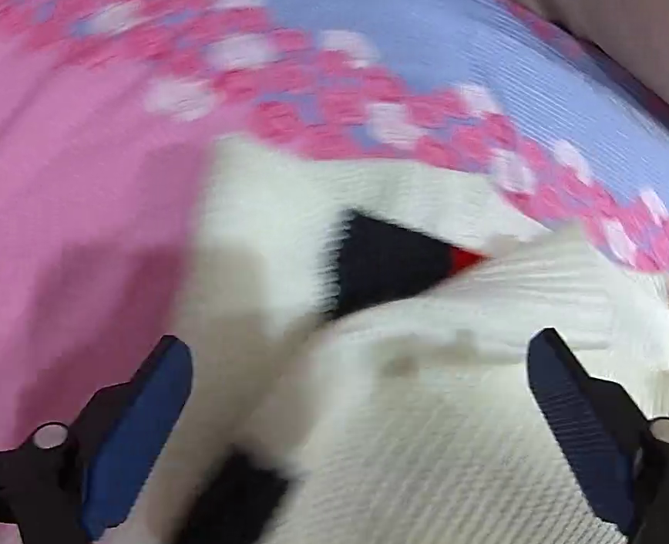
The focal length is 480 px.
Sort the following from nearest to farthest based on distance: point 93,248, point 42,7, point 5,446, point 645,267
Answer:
point 5,446, point 93,248, point 42,7, point 645,267

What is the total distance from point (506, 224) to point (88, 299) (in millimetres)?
229

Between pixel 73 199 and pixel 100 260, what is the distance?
1.31 inches

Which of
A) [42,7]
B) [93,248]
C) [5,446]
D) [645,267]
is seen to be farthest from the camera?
[645,267]

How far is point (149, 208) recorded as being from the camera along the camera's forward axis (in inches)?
7.94

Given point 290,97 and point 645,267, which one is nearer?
point 290,97

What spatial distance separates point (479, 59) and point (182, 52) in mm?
231

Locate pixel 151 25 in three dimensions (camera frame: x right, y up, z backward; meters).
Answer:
(-0.115, 0.147, -0.247)

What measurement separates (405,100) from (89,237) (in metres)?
0.207

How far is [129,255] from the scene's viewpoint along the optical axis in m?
0.190

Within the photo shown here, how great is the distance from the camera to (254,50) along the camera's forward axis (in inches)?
10.43

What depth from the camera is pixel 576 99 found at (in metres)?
0.365

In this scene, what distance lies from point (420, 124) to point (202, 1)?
0.554 feet

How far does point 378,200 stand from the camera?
24.4cm

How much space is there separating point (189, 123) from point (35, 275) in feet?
0.362

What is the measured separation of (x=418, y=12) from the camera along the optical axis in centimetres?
34.1

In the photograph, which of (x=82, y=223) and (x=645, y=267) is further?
(x=645, y=267)

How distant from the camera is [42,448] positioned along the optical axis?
0.072 m

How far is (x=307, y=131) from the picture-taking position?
0.251 meters

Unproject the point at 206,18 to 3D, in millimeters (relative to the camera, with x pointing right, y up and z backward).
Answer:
(-84, 159, -264)

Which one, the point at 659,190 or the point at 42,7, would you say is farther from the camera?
the point at 659,190

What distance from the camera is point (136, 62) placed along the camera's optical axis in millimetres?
232

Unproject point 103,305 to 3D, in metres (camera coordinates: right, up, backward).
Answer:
(-0.094, -0.016, -0.178)
